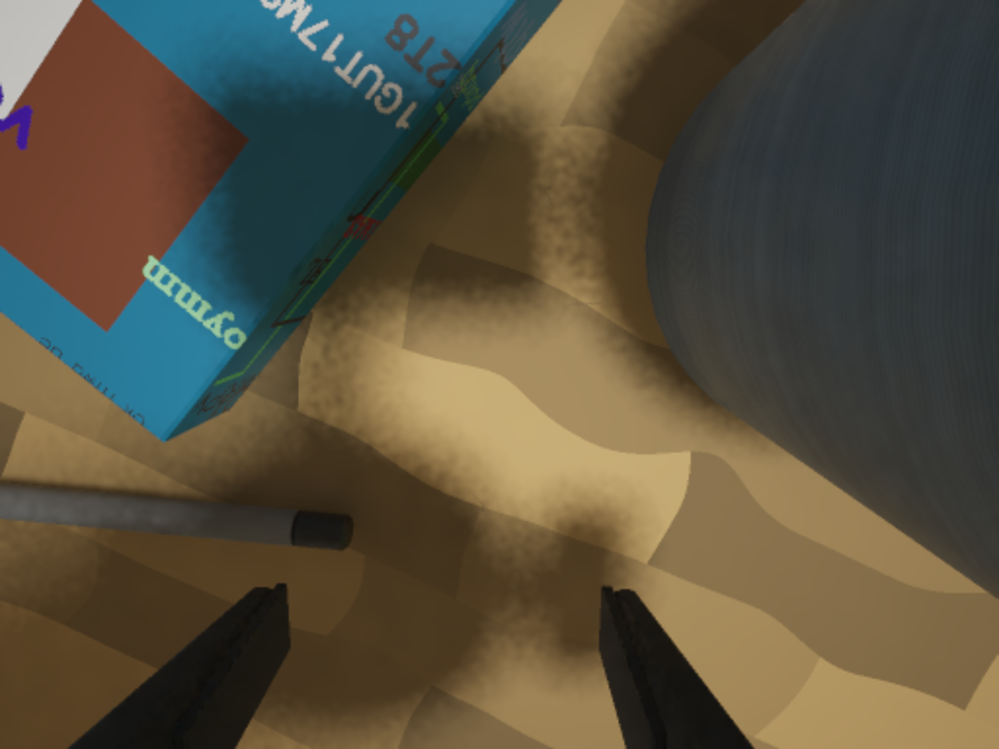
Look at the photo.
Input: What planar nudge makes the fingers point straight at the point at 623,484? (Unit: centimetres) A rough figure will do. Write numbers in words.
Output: four centimetres right / two centimetres up
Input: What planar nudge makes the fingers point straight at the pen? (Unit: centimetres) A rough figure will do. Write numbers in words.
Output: six centimetres left / two centimetres up
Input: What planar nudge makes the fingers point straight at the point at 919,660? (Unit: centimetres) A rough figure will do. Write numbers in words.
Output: eleven centimetres right / two centimetres down
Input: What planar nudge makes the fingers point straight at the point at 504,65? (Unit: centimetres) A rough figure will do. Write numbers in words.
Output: one centimetre right / eleven centimetres up
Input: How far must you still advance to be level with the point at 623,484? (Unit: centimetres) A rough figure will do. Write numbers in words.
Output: two centimetres
